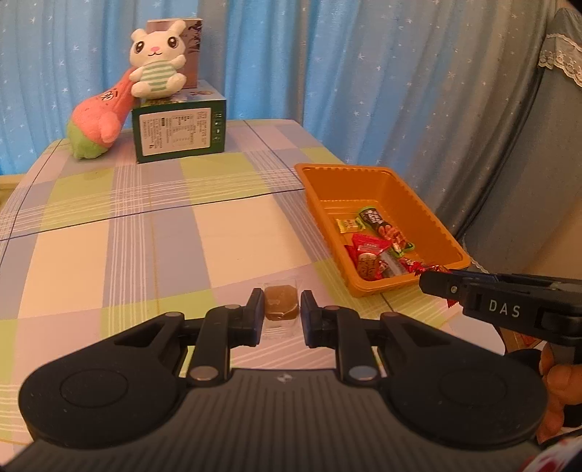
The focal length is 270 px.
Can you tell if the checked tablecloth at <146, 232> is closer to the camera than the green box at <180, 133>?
Yes
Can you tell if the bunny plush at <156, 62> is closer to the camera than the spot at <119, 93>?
Yes
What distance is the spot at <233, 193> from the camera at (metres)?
Approximately 0.483 m
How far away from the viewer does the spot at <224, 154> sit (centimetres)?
Approximately 58.8 cm
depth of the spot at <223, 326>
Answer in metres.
Approximately 0.086 m
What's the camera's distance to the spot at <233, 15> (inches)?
Approximately 23.8 in
